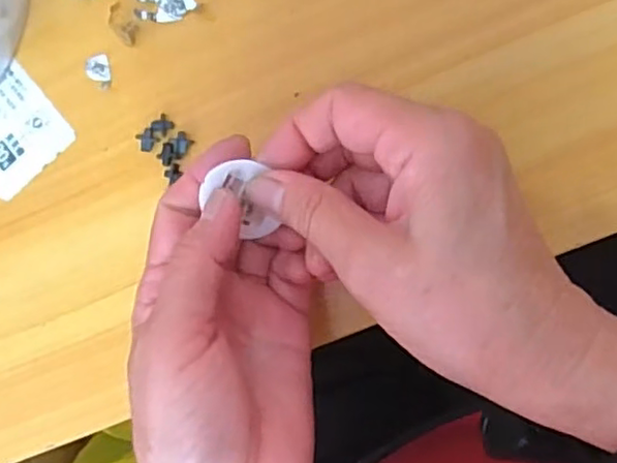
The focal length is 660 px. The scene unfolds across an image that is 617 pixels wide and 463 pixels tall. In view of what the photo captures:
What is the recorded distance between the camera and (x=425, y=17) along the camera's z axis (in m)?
0.29

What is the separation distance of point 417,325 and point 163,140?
0.17 metres

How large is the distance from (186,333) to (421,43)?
0.17 metres

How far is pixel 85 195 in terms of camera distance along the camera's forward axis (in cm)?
32.2

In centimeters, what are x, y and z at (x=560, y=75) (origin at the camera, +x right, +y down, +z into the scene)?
(11.2, -6.9, 28.5)

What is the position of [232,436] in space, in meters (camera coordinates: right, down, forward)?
(-0.025, 0.068, 0.222)

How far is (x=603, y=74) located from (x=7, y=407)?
32.1 centimetres

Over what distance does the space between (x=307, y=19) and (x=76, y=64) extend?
11.3 centimetres

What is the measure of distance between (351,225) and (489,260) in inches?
1.80

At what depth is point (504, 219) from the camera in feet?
0.65

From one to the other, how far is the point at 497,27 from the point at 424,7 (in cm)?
3.4

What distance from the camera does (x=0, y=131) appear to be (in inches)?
12.94

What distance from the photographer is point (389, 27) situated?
0.30 meters

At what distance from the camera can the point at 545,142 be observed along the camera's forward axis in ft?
0.94

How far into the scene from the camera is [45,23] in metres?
0.32

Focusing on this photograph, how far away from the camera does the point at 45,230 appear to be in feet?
1.07

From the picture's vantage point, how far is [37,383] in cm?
33.1

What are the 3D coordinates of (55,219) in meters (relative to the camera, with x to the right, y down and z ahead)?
(-0.121, -0.006, 0.325)
